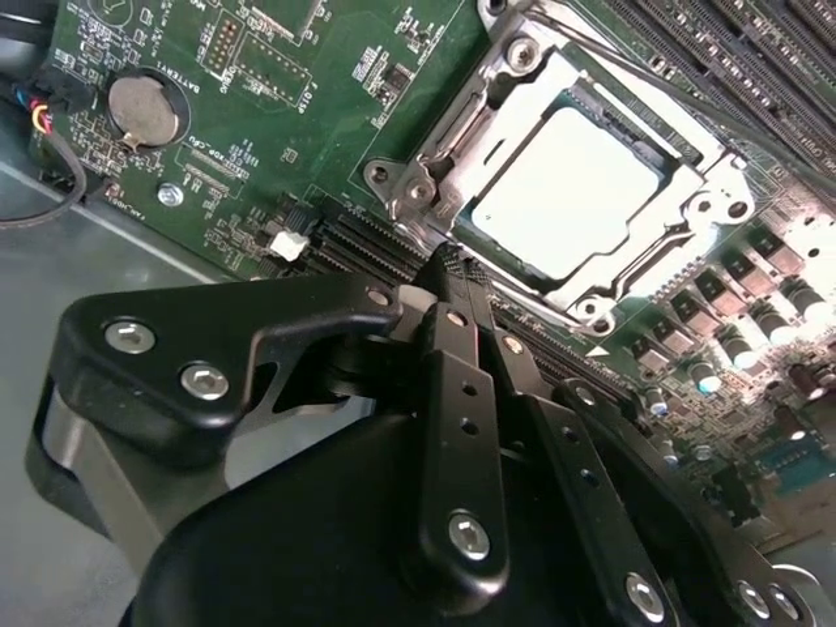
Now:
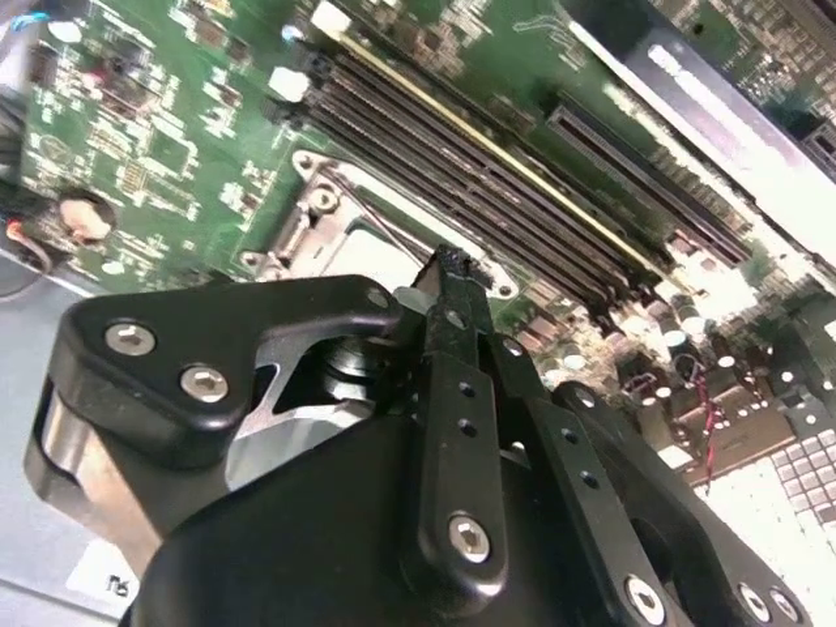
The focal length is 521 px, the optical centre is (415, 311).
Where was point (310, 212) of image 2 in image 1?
[497, 81]
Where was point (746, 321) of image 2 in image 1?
out of view
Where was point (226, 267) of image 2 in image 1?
[340, 189]
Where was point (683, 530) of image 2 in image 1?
on the gripper
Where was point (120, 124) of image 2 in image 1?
out of view
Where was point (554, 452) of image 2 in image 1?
on the gripper
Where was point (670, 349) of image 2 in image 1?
out of view
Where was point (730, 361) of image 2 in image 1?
out of view
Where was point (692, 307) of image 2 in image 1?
out of view
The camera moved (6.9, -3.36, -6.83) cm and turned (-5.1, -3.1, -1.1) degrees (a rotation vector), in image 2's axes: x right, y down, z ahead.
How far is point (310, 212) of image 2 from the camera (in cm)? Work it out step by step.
In image 1: (497, 81)
Lens distortion: small
Without the rotation = (497, 81) rotated by (5.1, 3.1, 1.1) degrees = (536, 22)
Parallax in x = 536 - 310 = 226 px
Pixels from centre = 536 - 415 = 121 px
Depth = (focal length * move right - pixels from centre * move ahead) / parallax = (521 * 6.9 - 121 * (-6.83)) / 226 = (3594.9 - (-826.43)) / 226 = 4421.33 / 226 = 19.6 cm
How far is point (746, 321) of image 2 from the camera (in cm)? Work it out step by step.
In image 1: out of view, so can't triangulate
Estimated depth ≈ 21.0 cm
